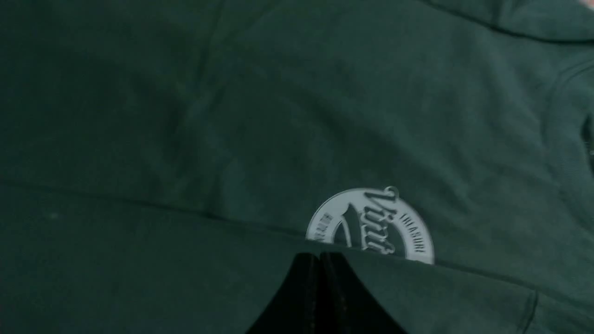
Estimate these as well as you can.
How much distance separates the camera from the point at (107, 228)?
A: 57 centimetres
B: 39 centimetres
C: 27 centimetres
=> C: 27 centimetres
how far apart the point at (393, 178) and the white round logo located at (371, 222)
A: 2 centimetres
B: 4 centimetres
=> B: 4 centimetres
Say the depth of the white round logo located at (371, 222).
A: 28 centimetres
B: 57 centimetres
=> A: 28 centimetres
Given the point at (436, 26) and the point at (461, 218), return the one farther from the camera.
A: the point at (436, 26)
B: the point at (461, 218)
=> A: the point at (436, 26)
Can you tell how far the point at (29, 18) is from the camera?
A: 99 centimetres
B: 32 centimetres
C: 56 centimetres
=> B: 32 centimetres
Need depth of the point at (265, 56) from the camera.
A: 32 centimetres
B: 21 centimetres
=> A: 32 centimetres
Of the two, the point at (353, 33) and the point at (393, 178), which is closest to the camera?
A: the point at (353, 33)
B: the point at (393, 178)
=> B: the point at (393, 178)
